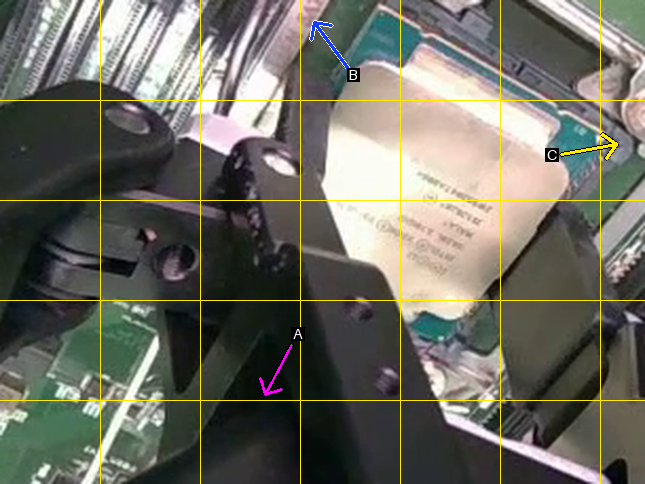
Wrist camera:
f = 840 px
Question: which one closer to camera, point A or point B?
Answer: Pretty sure it's point A.

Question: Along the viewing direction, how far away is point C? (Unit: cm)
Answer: Maybe 14.6 centimetres.

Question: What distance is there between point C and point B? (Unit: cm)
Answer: I get 5.8 centimetres.

